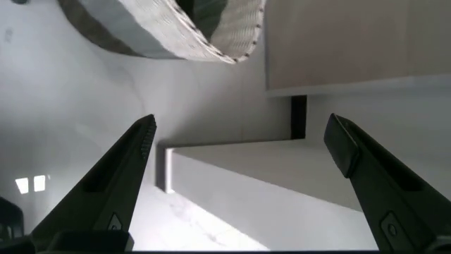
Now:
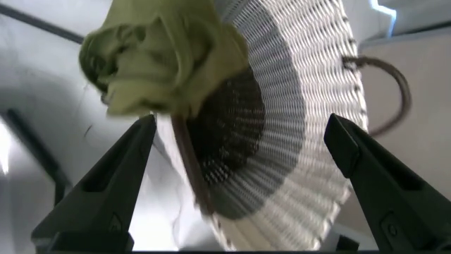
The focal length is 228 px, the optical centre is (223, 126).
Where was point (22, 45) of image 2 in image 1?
out of view
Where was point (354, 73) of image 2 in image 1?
out of view
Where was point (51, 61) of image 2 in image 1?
out of view
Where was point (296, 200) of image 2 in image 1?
[234, 17]
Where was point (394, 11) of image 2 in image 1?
out of view
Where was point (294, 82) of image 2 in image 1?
out of view
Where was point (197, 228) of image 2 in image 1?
[167, 120]
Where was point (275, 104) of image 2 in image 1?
out of view
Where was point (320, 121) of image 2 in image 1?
out of view
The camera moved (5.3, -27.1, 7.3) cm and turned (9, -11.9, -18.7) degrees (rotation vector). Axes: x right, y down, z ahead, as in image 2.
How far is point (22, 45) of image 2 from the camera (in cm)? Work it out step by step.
In image 1: out of view, so can't triangulate
Depth ~ 53.3 cm
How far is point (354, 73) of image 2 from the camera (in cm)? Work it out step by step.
In image 1: out of view, so can't triangulate
Depth ~ 35.4 cm
